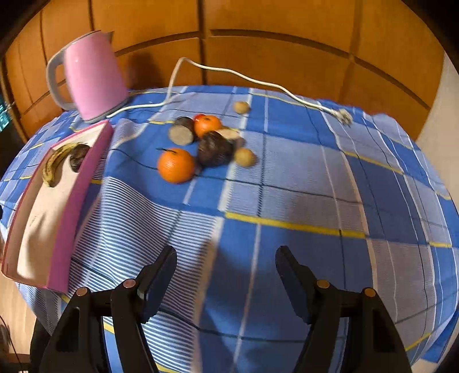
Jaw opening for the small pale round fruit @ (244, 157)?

I'd put it at 0.027 m.

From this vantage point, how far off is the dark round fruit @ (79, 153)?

The depth is 0.192 m.

